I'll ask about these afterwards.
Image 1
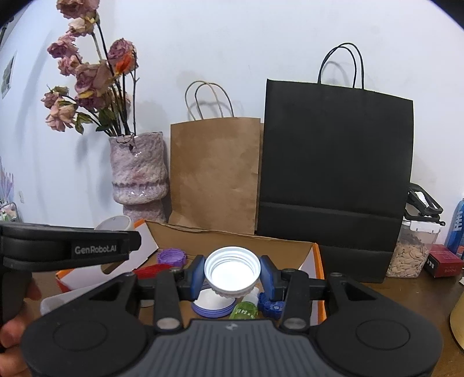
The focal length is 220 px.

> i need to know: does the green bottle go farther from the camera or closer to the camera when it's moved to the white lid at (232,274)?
closer
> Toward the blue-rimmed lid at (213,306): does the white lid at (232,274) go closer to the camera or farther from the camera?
farther
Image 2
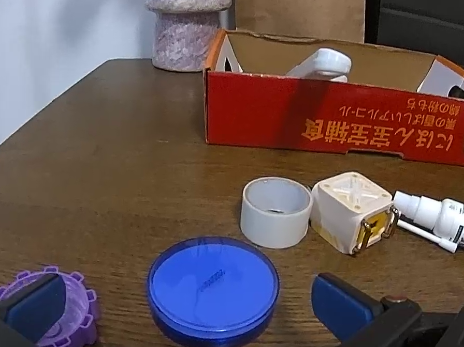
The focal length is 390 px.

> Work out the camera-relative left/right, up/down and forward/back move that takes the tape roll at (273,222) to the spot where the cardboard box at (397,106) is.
right 13.3 centimetres, up 9.0 centimetres and forward 7.9 centimetres
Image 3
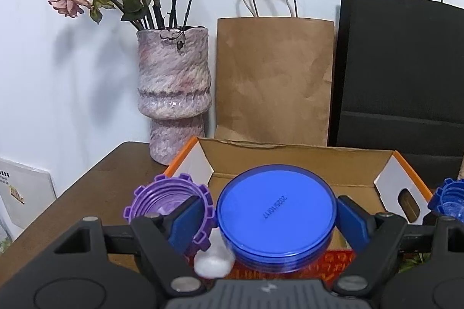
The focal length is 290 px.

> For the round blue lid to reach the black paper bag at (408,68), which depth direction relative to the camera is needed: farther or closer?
farther
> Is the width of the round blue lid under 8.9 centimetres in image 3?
yes
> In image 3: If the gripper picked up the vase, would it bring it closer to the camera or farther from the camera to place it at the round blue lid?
closer
